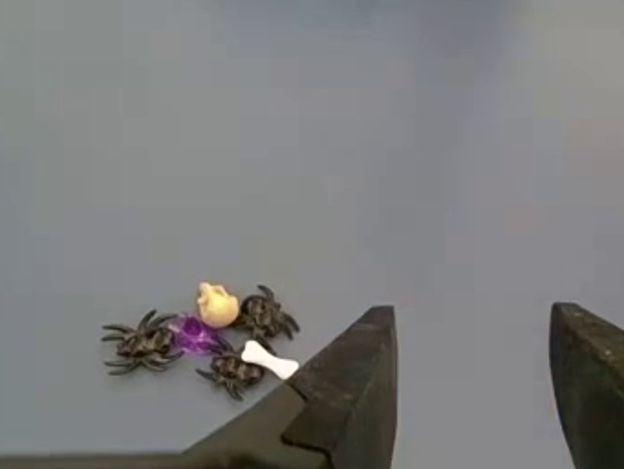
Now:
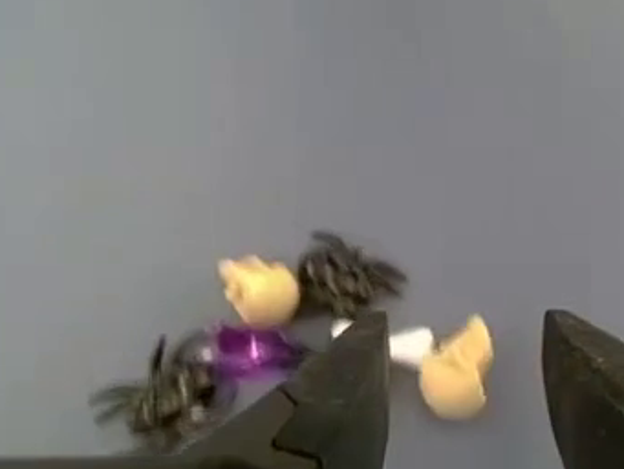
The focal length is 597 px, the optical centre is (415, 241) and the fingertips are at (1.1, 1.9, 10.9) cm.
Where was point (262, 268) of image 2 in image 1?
[224, 294]
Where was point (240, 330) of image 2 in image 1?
[199, 322]
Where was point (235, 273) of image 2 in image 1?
[208, 291]
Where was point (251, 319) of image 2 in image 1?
[206, 318]
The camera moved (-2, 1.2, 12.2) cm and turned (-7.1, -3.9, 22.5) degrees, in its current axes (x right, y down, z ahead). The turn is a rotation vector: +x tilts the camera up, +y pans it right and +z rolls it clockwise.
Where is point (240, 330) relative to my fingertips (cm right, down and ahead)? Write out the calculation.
In image 1: (199, 322)
Lens distortion: small, but there's too little parallax to triangulate reliably
Depth ≈ 14.6 cm
Right of the camera = (x - centre x) × depth / focal length = (240 - 415) × 14.6 / 597 = -4.3 cm
Down from the camera = (y - centre y) × depth / focal length = (330 - 241) × 14.6 / 597 = 2.2 cm
From the fingertips = (right, down, depth) - fingertips = (-4.3, 2.2, 14.6) - (1.1, 1.9, 10.9) = (-5.4, 0.3, 3.7) cm
Would the fingertips close on that exact spot? no
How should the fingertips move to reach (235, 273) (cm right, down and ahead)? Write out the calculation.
In image 1: (208, 291)
Lens distortion: small
Corrected for the turn = (208, 291) rotated by (7.1, 3.9, -22.5) degrees = (273, 284)
Parallax in x = 273 - 235 = 38 px
Pixels from centre = 273 - 415 = -142 px
Depth = (focal length × move right - pixels from centre × move ahead) / parallax = (597 × (-2) - (-142) × 12.2) / 38 = (-1194 - (-1732.4)) / 38 = 538.4 / 38 = 14.2 cm
Right of the camera = (x - centre x) × depth / focal length = (235 - 415) × 14.2 / 597 = -4.3 cm
Down from the camera = (y - centre y) × depth / focal length = (273 - 241) × 14.2 / 597 = 0.8 cm
From the fingertips = (right, down, depth) - fingertips = (-4.3, 0.8, 14.2) - (1.1, 1.9, 10.9) = (-5.4, -1.1, 3.3) cm
Would the fingertips close on that exact spot? no
